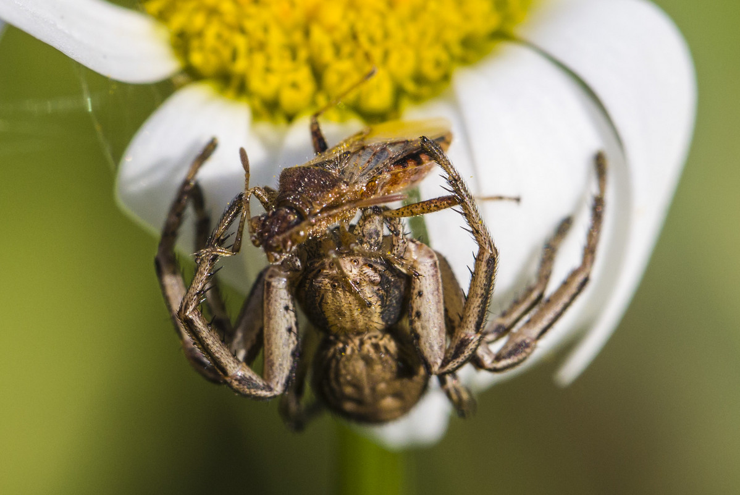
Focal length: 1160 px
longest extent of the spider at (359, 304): 1.7cm
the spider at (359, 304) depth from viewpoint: 4.6cm
